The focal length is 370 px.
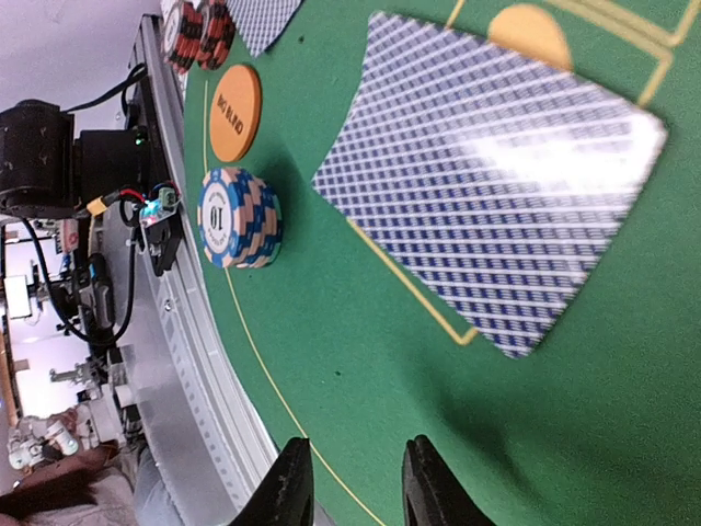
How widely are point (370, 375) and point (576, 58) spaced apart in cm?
11.1

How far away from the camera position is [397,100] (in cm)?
9.6

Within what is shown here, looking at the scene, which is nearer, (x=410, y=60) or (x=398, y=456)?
(x=410, y=60)

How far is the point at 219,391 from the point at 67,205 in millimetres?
182

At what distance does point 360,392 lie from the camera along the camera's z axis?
127 mm

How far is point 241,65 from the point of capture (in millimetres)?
158

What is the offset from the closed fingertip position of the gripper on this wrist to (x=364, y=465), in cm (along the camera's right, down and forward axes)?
(0.3, 2.7, 3.7)

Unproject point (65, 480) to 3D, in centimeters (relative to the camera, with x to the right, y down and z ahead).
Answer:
(-72.9, 55.8, 63.4)

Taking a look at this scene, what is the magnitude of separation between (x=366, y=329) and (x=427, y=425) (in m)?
0.037

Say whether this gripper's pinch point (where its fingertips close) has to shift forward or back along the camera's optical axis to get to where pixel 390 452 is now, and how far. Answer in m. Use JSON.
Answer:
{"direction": "forward", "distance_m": 0.027}

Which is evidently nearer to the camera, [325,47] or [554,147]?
[554,147]

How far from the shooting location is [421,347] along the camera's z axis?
0.349ft

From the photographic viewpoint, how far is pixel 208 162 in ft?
0.637

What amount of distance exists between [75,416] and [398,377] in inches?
34.03

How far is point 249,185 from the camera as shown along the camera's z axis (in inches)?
5.23

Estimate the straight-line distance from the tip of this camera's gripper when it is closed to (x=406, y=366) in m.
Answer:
0.031

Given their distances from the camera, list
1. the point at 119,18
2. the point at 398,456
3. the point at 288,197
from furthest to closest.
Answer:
the point at 119,18, the point at 288,197, the point at 398,456

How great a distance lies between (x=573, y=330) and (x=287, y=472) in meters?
0.072

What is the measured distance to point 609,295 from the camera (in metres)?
0.067

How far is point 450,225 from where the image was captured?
0.296 ft

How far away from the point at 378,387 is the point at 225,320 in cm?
11.3

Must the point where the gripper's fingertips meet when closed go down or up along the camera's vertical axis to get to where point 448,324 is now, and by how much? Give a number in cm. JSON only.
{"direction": "up", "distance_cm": 3.5}

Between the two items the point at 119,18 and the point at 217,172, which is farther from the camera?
the point at 119,18

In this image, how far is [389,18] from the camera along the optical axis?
92mm

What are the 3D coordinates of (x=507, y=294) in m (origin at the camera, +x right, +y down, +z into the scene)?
(0.036, 0.008, 0.082)

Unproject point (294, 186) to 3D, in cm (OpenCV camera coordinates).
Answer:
(-2.2, -2.8, 14.1)

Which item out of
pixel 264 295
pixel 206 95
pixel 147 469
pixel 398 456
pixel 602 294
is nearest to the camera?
pixel 602 294
